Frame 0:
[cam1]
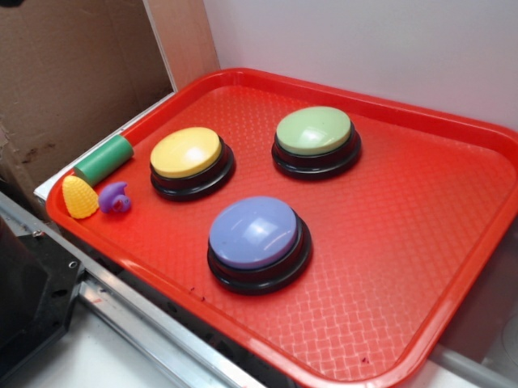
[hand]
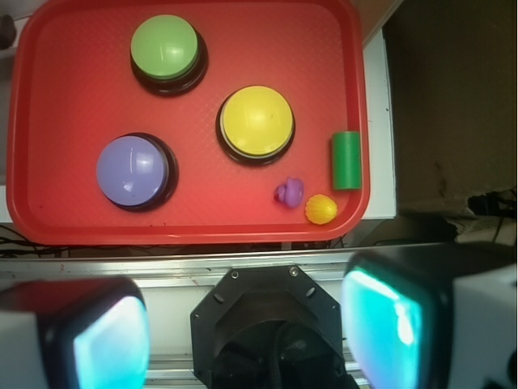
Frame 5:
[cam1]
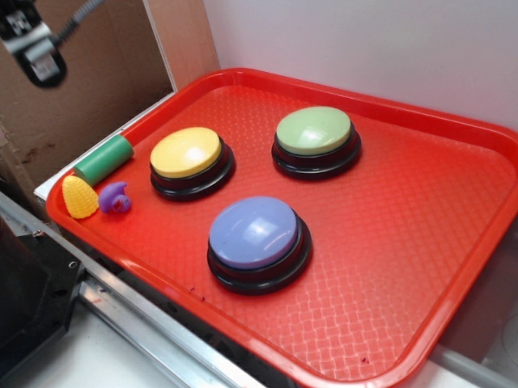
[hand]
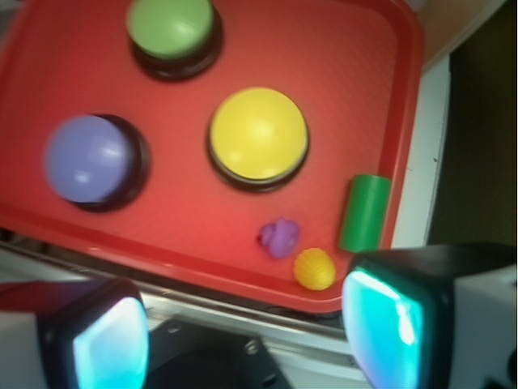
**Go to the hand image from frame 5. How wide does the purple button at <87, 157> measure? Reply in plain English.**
Just about 3 inches.

